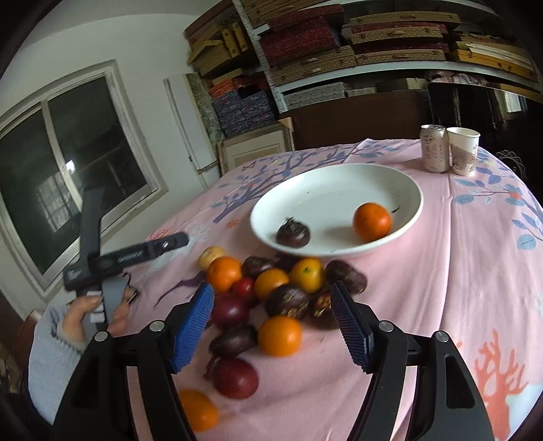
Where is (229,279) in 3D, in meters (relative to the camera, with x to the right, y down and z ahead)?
(-0.049, 0.054, 0.228)

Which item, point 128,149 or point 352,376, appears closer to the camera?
point 352,376

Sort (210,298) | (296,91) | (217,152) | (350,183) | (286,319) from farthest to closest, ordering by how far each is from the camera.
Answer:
(217,152) → (296,91) → (350,183) → (286,319) → (210,298)

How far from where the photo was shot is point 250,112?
1.381 meters

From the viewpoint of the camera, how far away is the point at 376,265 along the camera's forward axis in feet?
0.672

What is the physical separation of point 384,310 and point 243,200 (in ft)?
1.275

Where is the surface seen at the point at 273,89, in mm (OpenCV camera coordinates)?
(1, -919, 1125)

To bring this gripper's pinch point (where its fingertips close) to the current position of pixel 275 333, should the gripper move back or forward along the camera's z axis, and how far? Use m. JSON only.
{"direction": "forward", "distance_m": 0.021}

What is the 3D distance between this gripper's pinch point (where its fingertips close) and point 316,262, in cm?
8.1

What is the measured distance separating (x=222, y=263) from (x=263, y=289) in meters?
0.066

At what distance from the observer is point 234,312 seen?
0.610ft

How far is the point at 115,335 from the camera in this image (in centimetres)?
17.6

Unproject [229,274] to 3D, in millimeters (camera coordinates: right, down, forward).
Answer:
(-49, 49, 231)

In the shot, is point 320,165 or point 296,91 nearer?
point 320,165

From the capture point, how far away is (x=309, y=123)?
3.772 ft

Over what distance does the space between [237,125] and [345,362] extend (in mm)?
1703

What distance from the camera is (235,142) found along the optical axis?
1.446m

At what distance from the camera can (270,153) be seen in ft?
4.372

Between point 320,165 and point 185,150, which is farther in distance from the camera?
point 185,150

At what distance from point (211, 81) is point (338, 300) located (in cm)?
190.2

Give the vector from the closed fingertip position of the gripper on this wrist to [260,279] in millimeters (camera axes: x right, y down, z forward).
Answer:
(-14, 11, 77)

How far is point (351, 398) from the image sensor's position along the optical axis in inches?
4.19

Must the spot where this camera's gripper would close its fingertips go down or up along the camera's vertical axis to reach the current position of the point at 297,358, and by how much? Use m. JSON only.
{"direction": "down", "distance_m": 0.071}

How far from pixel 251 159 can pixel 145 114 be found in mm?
859

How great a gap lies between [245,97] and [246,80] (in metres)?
0.267

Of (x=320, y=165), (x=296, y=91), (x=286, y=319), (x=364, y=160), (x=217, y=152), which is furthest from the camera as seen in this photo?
(x=217, y=152)

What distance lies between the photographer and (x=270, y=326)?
6.14 inches
